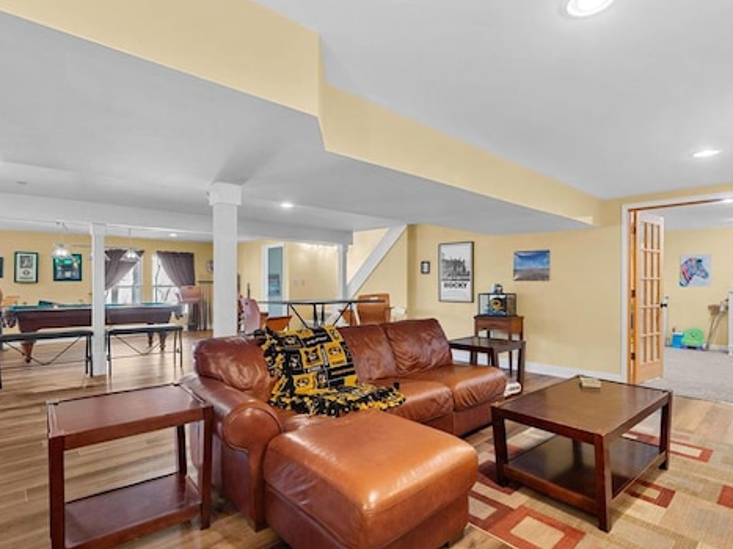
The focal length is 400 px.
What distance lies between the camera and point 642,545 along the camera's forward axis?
1825mm

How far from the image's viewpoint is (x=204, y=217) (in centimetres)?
653

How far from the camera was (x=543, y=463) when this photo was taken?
2.46 meters

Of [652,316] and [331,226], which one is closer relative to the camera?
[652,316]

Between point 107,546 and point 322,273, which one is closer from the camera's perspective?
point 107,546

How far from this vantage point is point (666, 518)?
6.66ft

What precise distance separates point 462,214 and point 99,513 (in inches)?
152

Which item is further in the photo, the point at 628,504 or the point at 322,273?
the point at 322,273

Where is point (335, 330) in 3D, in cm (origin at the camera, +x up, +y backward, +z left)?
(-44, -315, 24)

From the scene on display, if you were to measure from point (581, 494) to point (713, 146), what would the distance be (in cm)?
290

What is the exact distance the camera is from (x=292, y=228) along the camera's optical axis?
754 cm

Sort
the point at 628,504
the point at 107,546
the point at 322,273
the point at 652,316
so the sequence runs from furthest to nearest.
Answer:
the point at 322,273, the point at 652,316, the point at 628,504, the point at 107,546

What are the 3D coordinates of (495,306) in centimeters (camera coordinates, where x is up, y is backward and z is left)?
(-47, -575, -187)

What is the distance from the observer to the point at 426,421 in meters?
2.81

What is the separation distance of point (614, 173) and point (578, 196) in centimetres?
82

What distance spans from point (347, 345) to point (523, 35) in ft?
7.37

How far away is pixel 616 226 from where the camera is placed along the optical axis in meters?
4.98

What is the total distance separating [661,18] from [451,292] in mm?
5212

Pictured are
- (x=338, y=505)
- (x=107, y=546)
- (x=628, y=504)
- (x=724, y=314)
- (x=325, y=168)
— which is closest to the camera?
(x=338, y=505)

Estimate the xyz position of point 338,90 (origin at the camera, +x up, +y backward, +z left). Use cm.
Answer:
(106, -238, 16)

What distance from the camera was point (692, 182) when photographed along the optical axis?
13.8 feet

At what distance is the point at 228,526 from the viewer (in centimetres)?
205

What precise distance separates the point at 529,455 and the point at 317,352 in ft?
5.14
